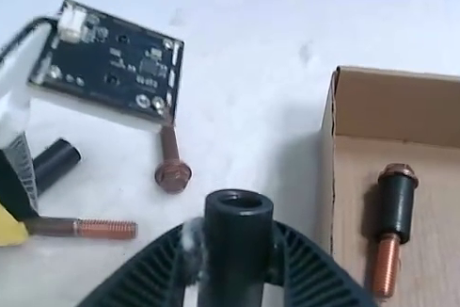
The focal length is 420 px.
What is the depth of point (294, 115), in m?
0.295
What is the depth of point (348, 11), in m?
0.391
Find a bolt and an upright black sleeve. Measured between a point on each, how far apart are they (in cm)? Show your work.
Bolt: pixel (168, 167), depth ~ 23.8 cm
Upright black sleeve: pixel (235, 269), depth ~ 11.9 cm
Difference across the image ~ 5.0 cm
Depth difference = 23.8 - 11.9 = 11.9 cm
Distance = sqrt(difference across the image**2 + depth difference**2) = sqrt(5.0**2 + 11.9**2) = 12.9 cm
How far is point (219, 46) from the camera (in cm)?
34.9
